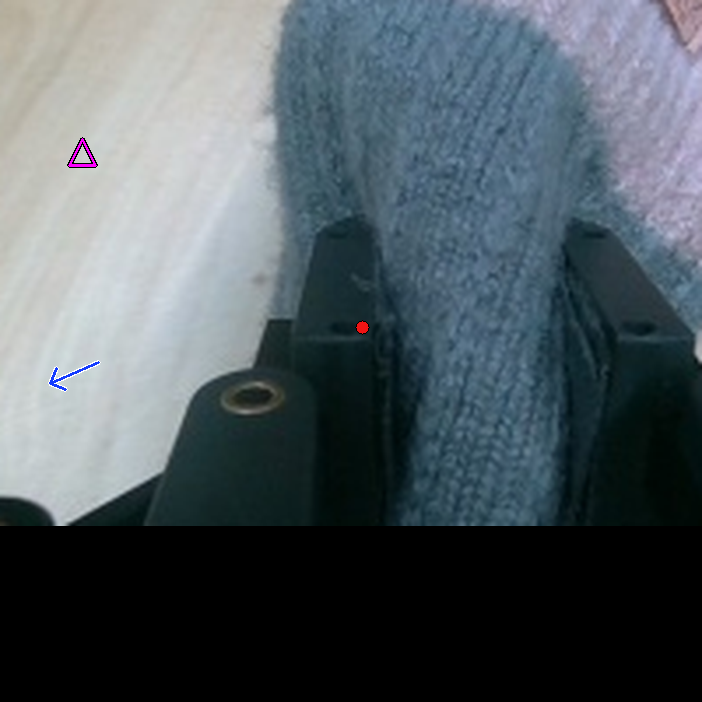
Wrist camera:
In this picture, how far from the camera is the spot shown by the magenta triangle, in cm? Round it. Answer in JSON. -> {"result_cm": 25}
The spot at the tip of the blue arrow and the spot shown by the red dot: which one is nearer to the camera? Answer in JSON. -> {"result": "spot shown by the red dot"}
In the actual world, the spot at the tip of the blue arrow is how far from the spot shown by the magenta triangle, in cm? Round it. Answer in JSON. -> {"result_cm": 8}
